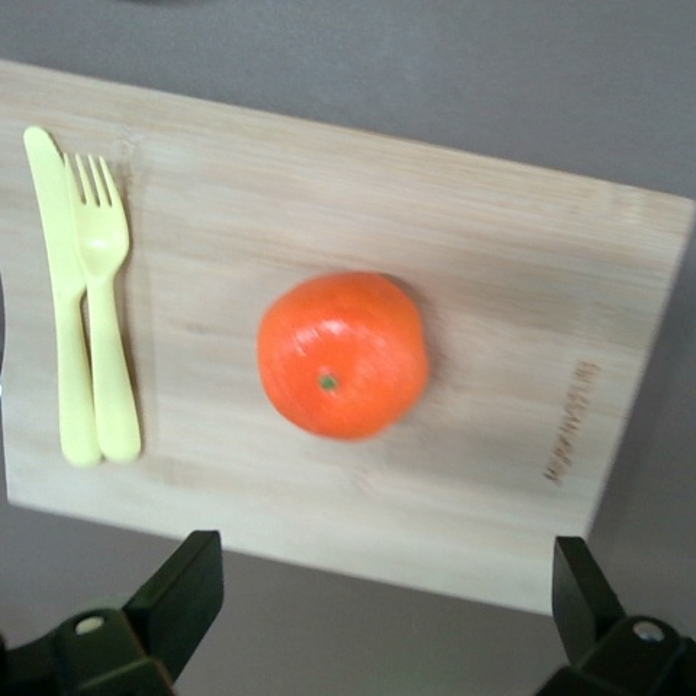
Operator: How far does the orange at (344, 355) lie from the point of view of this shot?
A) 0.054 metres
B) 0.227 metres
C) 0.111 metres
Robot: B) 0.227 metres
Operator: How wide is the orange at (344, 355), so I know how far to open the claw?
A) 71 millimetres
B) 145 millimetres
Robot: A) 71 millimetres
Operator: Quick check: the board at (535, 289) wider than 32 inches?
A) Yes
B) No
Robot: B) No
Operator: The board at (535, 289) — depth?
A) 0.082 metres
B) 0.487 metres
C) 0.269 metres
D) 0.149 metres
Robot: C) 0.269 metres
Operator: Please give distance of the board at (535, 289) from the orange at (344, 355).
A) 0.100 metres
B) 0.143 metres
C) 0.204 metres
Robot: A) 0.100 metres
